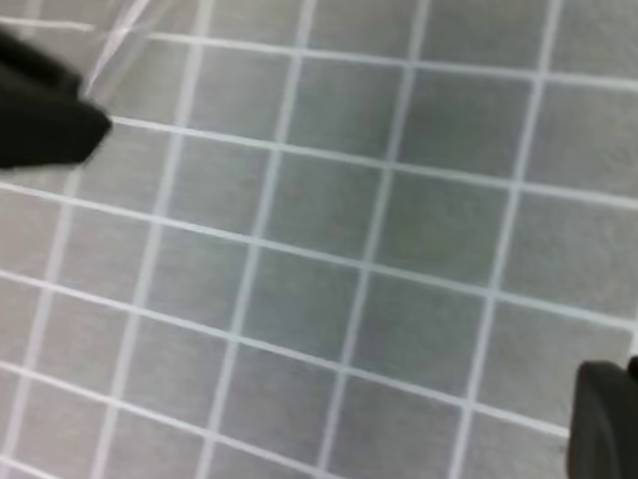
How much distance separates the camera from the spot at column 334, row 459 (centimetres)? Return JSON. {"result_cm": 27.7}
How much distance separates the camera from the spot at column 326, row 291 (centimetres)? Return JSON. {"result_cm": 28.8}
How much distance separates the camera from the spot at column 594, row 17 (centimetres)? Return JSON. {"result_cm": 26.5}
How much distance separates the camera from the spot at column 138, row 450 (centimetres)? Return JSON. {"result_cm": 30.9}
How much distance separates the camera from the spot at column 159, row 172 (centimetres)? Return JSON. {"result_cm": 32.5}
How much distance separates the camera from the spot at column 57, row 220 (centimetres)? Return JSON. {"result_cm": 34.2}
